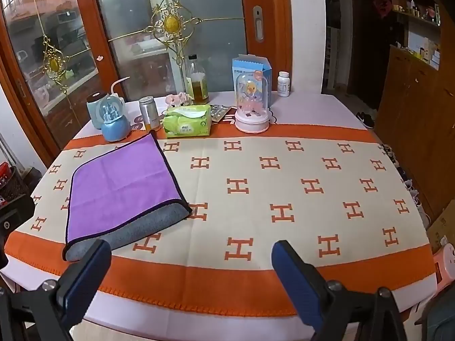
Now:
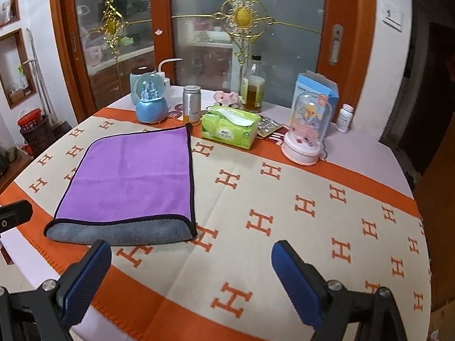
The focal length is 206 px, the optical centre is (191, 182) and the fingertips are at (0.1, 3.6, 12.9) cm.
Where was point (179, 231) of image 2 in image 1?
[178, 212]
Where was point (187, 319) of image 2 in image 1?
[212, 276]
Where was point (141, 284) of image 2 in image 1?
[164, 264]
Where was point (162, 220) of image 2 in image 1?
[161, 208]
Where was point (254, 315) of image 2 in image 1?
[261, 254]
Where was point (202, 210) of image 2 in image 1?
[189, 192]
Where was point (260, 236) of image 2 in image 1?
[242, 196]
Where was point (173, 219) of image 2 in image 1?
[169, 204]
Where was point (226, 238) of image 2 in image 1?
[215, 206]
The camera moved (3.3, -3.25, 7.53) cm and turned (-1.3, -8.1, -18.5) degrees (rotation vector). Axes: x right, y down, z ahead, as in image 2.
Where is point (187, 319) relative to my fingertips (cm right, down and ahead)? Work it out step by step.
Same point in image 1: (212, 276)
Lens distortion: too large to triangulate
Depth ≈ 24.2 cm
Right of the camera ≈ -0.5 cm
Down from the camera ≈ 19.2 cm
Offset = (right, down, depth) − fingertips = (-0.5, 19.2, 24.2) − (0.1, 3.6, 12.9) = (-0.6, 15.6, 11.3) cm
Would the fingertips close on that exact spot? no
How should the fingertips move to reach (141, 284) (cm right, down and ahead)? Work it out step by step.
Same point in image 1: (164, 264)
Lens distortion: too large to triangulate
Depth ≈ 28.0 cm
Right of the camera ≈ -7.6 cm
Down from the camera ≈ 15.5 cm
Offset = (right, down, depth) − fingertips = (-7.6, 15.5, 28.0) − (0.1, 3.6, 12.9) = (-7.7, 11.9, 15.1) cm
Would the fingertips close on that exact spot? no
